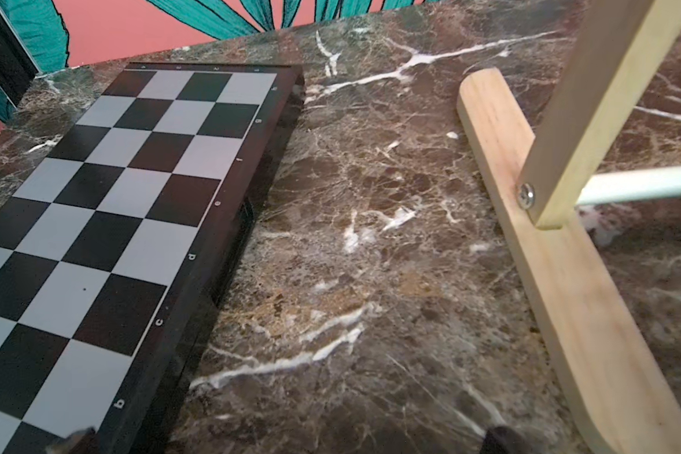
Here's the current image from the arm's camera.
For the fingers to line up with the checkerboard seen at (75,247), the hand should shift 10.7cm to the left.
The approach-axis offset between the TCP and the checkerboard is 11.1cm.
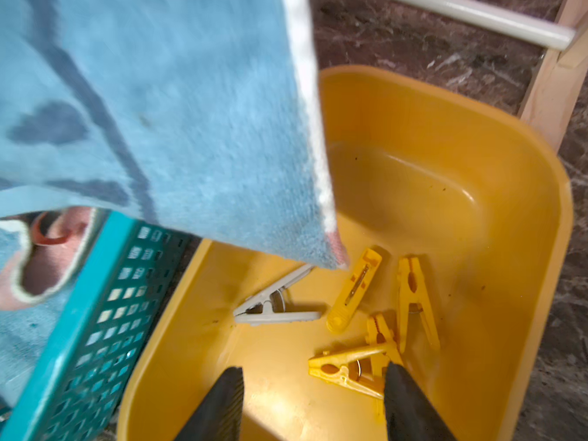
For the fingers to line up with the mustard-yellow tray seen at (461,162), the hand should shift 9.6cm to the right.
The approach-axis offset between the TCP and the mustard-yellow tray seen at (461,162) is 12.0cm.
